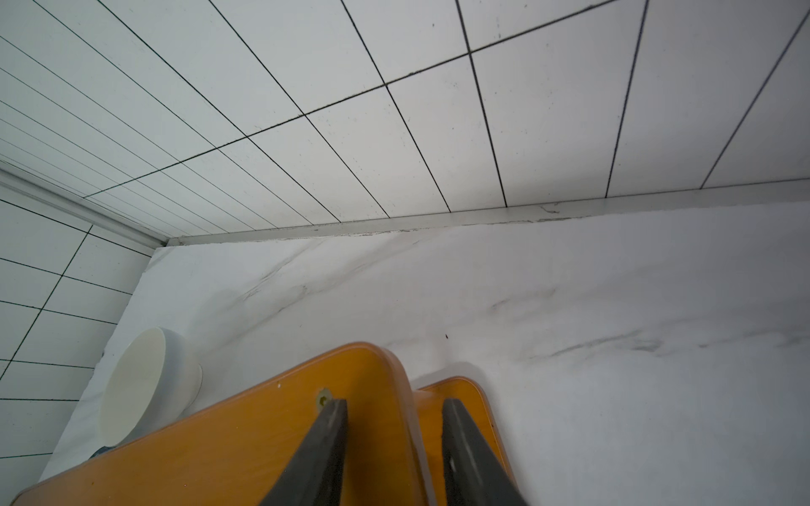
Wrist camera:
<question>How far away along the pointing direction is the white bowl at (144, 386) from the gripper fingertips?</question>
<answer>169 mm</answer>
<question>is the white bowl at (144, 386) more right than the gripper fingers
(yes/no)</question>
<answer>no</answer>
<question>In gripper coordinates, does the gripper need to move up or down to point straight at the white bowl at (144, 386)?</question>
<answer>down</answer>
